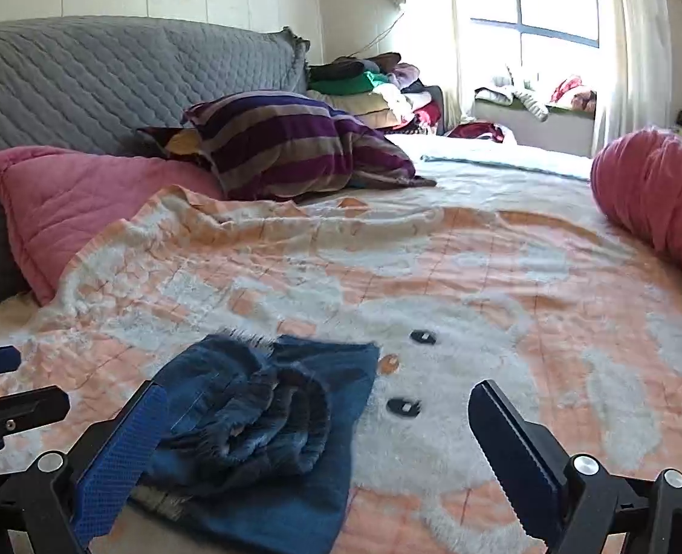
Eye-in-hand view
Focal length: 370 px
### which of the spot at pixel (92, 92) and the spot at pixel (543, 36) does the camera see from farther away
spot at pixel (543, 36)

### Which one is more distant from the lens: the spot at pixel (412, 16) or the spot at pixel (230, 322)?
spot at pixel (412, 16)

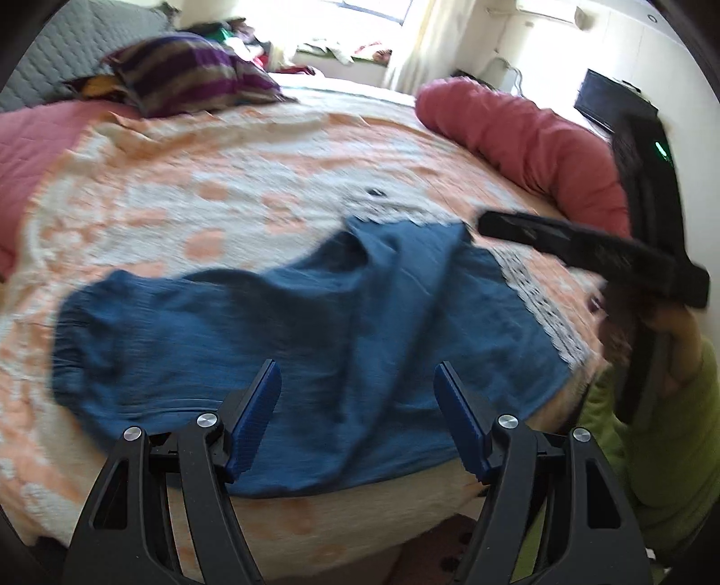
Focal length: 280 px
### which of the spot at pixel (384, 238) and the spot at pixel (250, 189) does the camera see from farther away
spot at pixel (250, 189)

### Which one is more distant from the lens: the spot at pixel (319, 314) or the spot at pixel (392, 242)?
spot at pixel (392, 242)

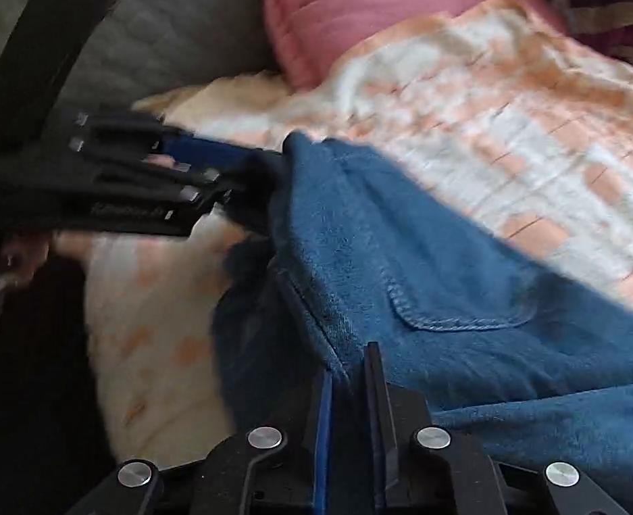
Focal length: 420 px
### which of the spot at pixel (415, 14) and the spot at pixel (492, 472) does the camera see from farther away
spot at pixel (415, 14)

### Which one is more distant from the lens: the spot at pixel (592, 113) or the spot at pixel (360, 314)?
spot at pixel (592, 113)

